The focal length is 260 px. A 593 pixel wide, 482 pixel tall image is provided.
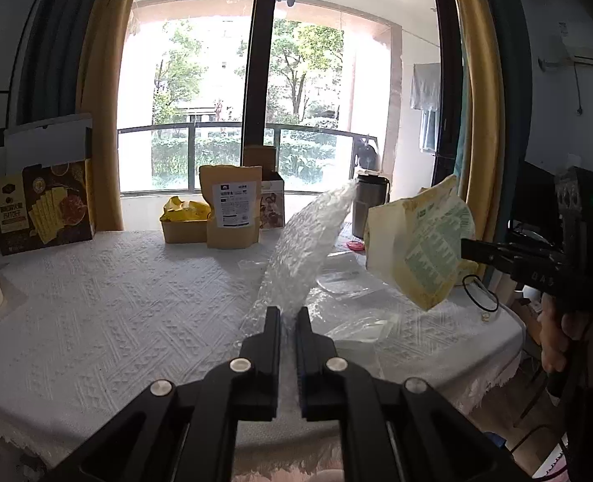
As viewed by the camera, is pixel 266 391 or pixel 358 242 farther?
pixel 358 242

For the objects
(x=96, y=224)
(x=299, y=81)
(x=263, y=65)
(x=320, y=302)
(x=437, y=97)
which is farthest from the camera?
(x=299, y=81)

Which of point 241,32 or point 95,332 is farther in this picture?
point 241,32

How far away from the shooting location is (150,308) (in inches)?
13.11

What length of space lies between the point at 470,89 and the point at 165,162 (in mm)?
2309

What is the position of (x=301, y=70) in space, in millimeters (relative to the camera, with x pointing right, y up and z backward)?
(71, 1593, -2036)

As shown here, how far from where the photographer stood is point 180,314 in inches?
13.16

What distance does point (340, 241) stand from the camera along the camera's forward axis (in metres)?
0.65

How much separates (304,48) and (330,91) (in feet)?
1.64

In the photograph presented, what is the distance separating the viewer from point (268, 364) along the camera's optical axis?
81 mm

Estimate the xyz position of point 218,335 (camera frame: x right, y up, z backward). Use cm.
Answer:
(-10.0, -12.2, -30.7)

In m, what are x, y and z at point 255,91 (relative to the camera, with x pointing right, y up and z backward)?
(-0.128, 0.486, -0.727)

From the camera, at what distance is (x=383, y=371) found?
0.26m

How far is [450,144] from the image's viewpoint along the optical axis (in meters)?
0.91

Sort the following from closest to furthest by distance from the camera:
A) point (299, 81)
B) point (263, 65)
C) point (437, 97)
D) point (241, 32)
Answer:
point (263, 65) → point (437, 97) → point (241, 32) → point (299, 81)

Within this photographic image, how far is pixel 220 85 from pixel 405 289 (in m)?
2.36

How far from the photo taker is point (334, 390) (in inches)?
2.81

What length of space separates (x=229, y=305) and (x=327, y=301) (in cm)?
15.3

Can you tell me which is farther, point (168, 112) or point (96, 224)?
point (168, 112)

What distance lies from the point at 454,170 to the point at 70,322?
1.24 meters

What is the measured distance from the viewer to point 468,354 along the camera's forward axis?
27.7 cm

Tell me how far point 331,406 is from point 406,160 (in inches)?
93.77

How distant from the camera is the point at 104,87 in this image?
0.46m
